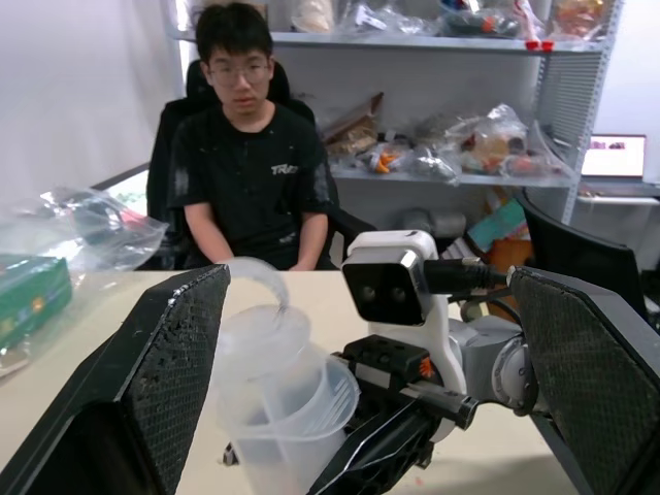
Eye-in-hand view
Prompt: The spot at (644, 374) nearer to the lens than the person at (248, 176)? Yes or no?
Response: yes

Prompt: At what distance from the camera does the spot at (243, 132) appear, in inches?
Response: approximately 41.5 inches

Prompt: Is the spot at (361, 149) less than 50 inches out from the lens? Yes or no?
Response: no

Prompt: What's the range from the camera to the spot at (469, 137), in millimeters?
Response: approximately 1489 millimeters

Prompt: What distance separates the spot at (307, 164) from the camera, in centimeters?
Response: approximately 111.1 centimeters

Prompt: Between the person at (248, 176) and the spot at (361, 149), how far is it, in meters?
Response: approximately 0.571 meters

